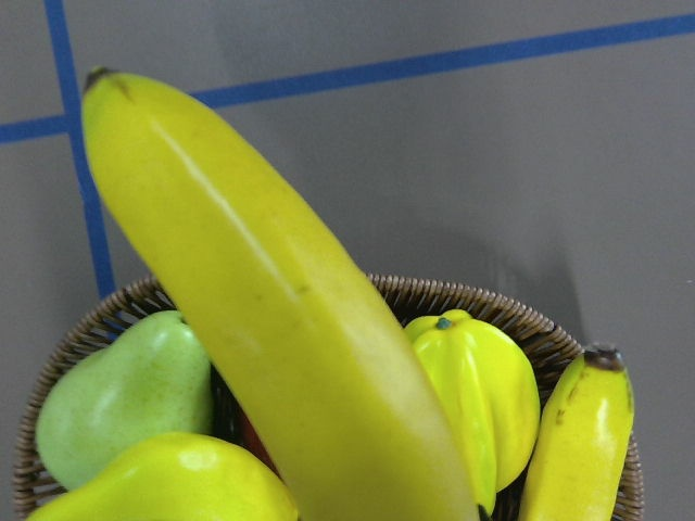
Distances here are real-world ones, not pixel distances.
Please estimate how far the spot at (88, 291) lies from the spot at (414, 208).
approx. 19.2 cm
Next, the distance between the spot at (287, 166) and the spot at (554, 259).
approx. 16.0 cm
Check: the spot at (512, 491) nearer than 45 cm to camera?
yes
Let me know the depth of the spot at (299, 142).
approx. 28.0 cm
